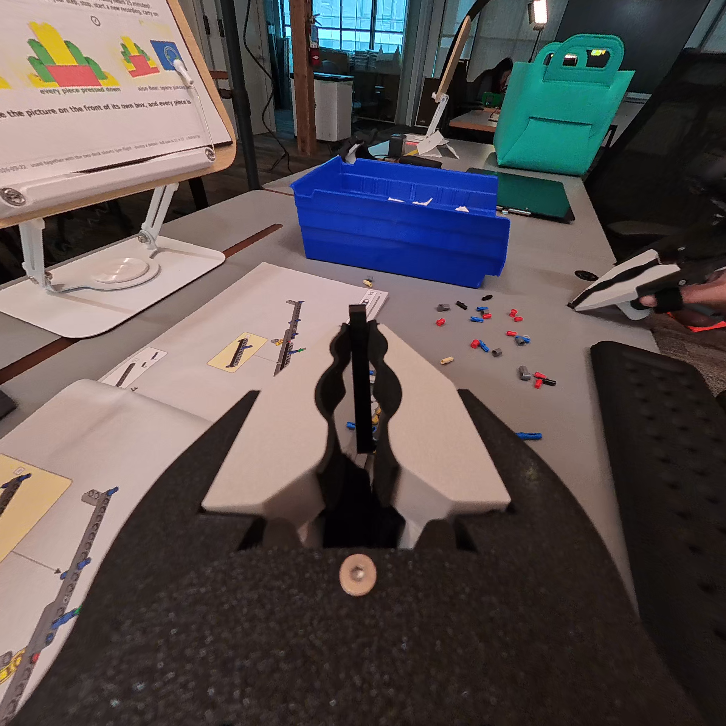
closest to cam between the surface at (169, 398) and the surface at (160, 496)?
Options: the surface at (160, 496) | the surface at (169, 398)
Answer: the surface at (160, 496)
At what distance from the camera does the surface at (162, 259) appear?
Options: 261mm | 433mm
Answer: 433mm
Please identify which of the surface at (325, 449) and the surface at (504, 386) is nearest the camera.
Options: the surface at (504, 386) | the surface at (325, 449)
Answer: the surface at (325, 449)
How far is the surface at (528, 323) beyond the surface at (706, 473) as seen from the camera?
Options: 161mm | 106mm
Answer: 161mm
